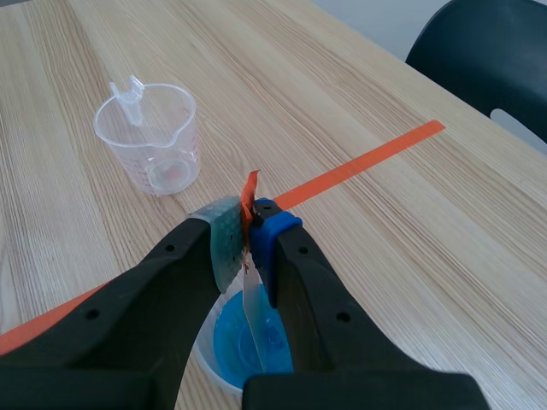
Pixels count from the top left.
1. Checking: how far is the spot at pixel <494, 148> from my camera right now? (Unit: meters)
The camera is 0.408 m from the spot at pixel <494, 148>.
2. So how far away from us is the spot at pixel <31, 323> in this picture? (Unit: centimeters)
Close to 29.0 cm.
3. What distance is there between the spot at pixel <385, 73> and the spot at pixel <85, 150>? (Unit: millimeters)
The distance is about 429 mm.
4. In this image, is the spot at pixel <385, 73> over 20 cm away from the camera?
Yes.
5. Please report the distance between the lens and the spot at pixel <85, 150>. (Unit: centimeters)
The depth is 41.2 cm.
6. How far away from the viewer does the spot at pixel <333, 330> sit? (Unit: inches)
Roughly 2.5 in.
